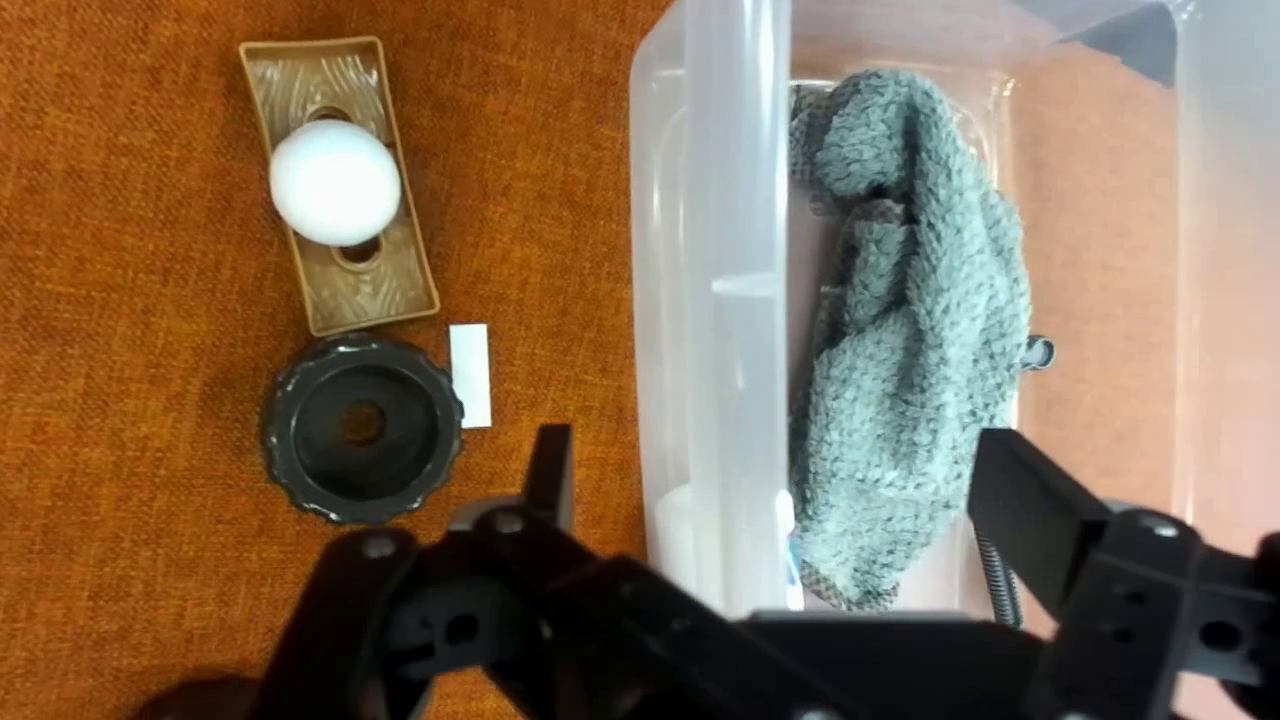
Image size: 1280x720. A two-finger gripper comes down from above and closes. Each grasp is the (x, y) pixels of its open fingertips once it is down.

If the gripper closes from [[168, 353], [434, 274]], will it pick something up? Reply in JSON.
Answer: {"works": false, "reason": "slips"}

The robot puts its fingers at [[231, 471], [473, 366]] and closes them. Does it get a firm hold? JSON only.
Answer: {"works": true}

